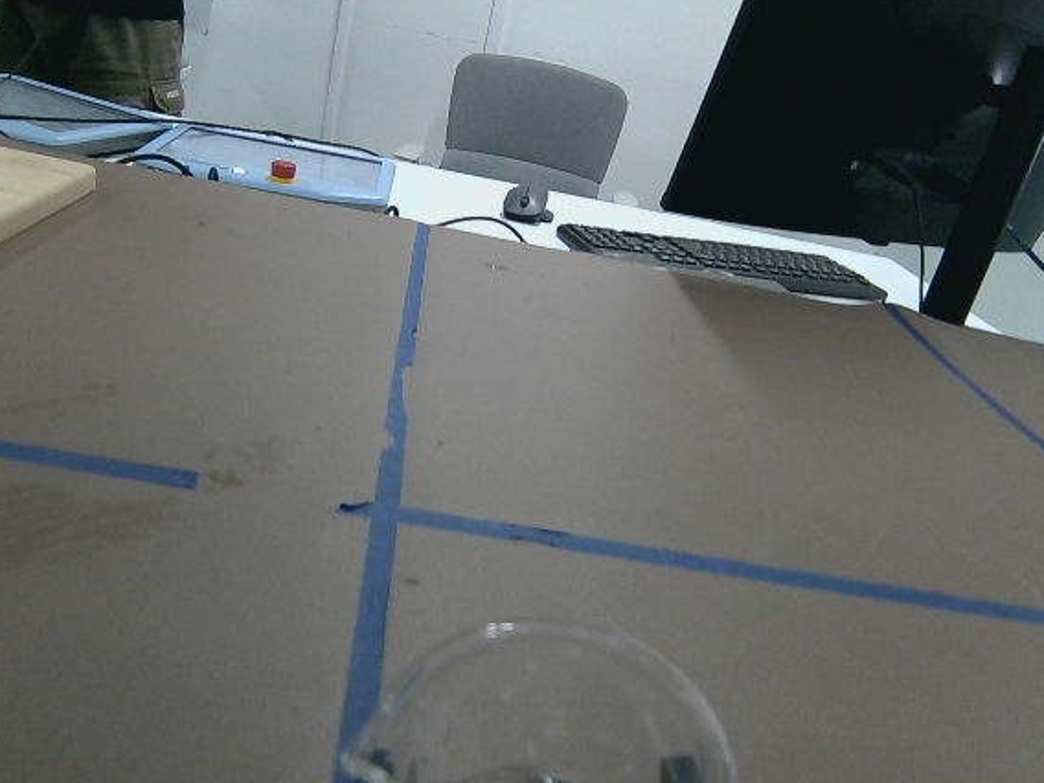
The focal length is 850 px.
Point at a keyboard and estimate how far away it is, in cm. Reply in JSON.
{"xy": [717, 261], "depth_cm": 109.8}
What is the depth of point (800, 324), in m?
0.649
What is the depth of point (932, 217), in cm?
83.8
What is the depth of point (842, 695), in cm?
28.5
